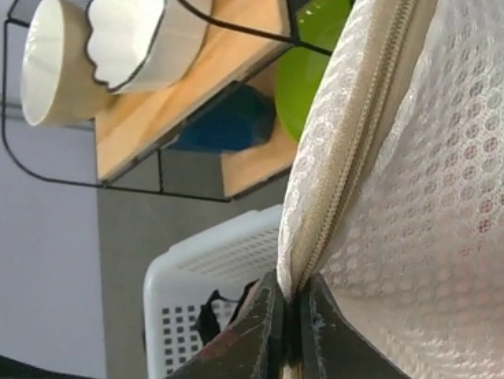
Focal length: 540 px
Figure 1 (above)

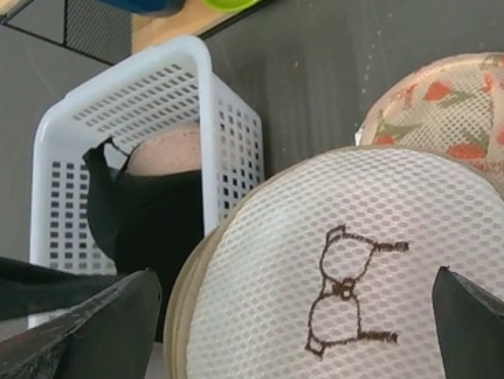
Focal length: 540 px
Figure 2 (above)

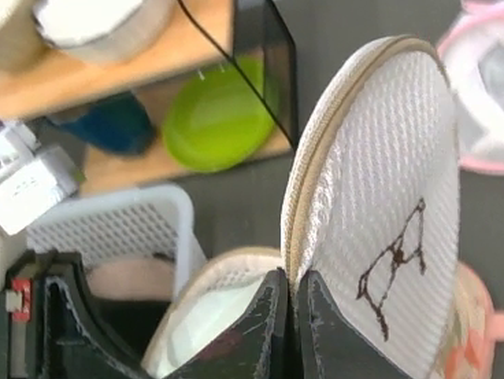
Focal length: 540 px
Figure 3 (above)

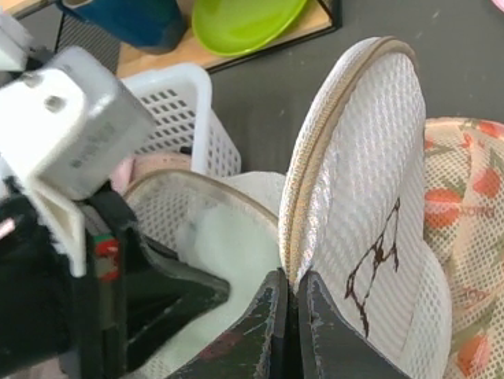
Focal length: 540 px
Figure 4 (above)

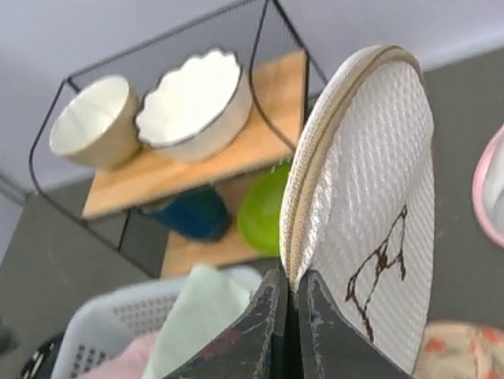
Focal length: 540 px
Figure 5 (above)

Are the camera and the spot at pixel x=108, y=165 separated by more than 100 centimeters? No.
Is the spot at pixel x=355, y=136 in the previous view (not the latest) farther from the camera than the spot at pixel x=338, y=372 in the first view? Yes.
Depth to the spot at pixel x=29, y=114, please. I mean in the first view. 52.0 centimeters.
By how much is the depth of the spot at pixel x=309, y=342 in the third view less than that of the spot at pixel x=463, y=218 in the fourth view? 24.5 centimeters.
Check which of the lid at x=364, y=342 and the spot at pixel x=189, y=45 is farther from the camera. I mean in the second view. The spot at pixel x=189, y=45.
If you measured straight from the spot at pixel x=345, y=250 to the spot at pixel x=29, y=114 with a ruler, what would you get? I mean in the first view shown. 45.4 centimeters.
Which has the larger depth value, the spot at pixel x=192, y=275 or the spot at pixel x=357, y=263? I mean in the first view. The spot at pixel x=192, y=275.
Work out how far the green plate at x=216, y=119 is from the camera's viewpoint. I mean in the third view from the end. 64.3 centimeters.
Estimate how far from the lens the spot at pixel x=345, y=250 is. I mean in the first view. 13.6 centimeters.
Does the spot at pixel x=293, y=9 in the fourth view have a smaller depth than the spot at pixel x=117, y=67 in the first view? No.
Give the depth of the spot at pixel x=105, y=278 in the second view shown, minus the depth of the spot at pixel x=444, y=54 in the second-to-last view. -22.9 centimeters.
